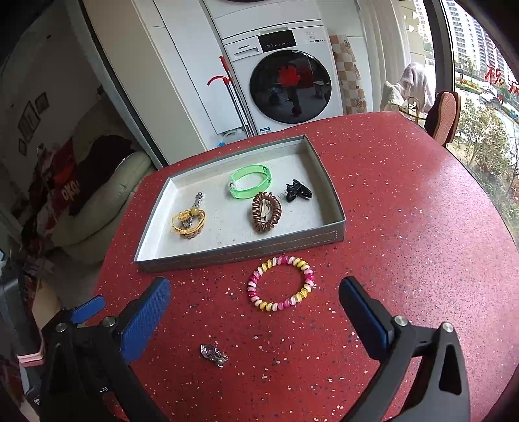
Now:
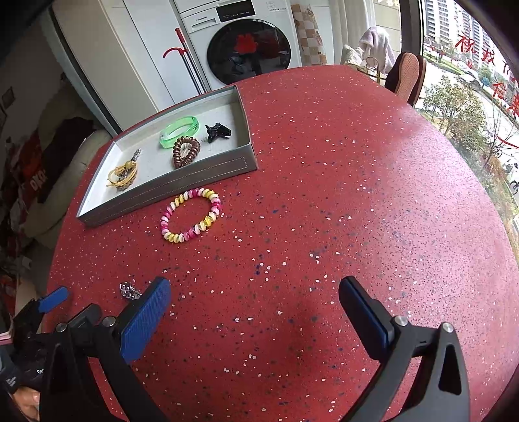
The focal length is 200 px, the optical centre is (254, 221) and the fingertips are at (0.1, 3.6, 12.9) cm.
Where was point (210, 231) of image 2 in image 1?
[304, 302]
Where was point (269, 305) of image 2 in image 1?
[357, 367]
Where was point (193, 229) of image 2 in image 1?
[289, 301]
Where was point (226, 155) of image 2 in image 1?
[321, 230]
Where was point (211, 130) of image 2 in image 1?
[291, 189]
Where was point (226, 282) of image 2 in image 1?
[321, 350]
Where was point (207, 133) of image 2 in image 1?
[286, 191]
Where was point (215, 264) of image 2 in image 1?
[311, 333]
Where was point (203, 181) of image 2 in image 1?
[292, 248]
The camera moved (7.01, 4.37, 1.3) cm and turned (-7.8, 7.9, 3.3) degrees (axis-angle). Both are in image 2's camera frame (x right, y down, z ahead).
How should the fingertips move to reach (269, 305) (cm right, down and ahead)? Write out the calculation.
In image 1: (357, 367)
Lens distortion: too large to triangulate
Depth ≈ 14.3 cm
Right of the camera ≈ 1.2 cm
Down from the camera ≈ 6.4 cm
From the fingertips = (right, down, depth) - fingertips = (1.2, 6.4, 14.3) - (0.1, 3.6, 12.9) = (1.1, 2.8, 1.4) cm
Between the fingers? no
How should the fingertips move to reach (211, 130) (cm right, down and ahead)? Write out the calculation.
In image 1: (291, 189)
Lens distortion: too large to triangulate
Depth ≈ 25.1 cm
Right of the camera ≈ -6.0 cm
Down from the camera ≈ -12.6 cm
From the fingertips = (right, down, depth) - fingertips = (-6.0, -12.6, 25.1) - (0.1, 3.6, 12.9) = (-6.1, -16.2, 12.2) cm
Between the fingers? no
